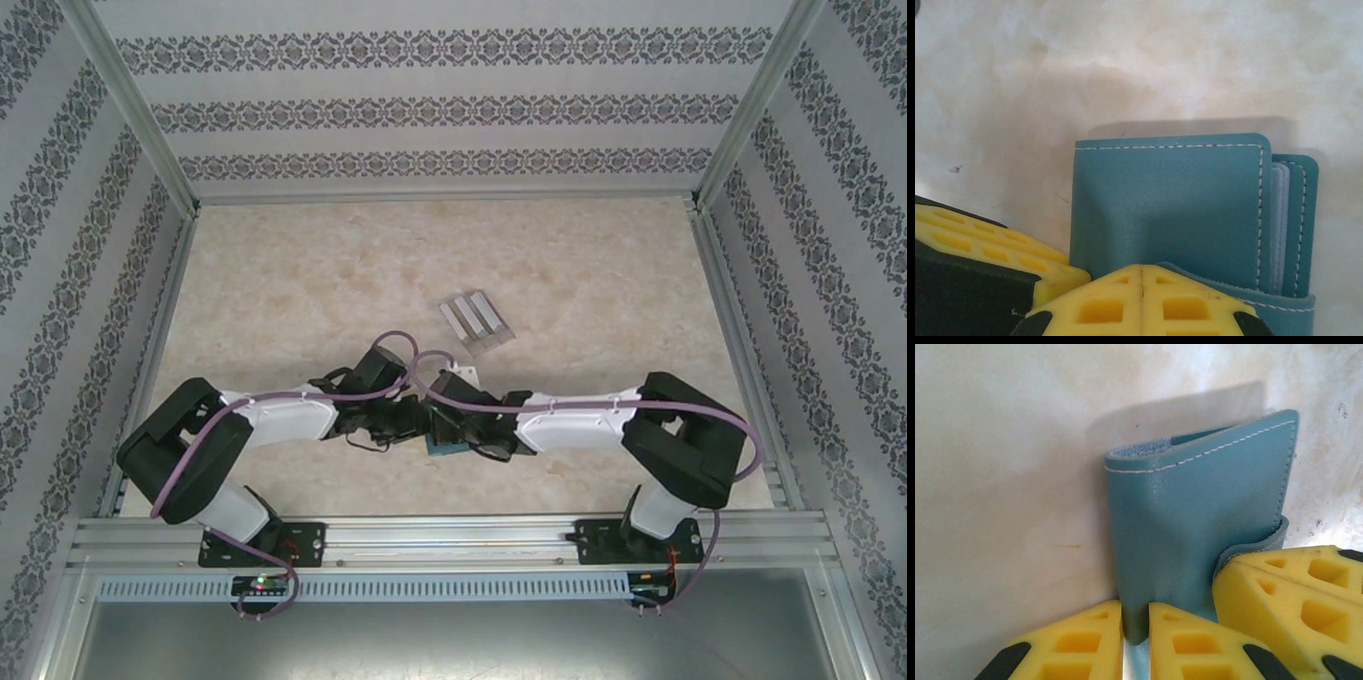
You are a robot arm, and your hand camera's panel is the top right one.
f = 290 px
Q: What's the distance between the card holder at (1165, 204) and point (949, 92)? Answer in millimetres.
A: 130 mm.
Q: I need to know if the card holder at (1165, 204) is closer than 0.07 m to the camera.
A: No.
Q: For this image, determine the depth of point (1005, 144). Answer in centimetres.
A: 13.6 cm.
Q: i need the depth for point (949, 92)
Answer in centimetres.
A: 14.9 cm.
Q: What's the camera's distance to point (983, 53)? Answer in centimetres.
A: 14.3 cm.
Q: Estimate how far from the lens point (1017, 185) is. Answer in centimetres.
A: 13.2 cm.
